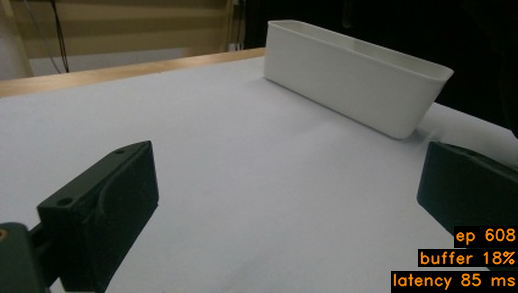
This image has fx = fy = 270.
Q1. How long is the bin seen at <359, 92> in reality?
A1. I'd say 0.259 m.

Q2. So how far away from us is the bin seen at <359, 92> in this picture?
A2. Somewhere near 0.374 m.

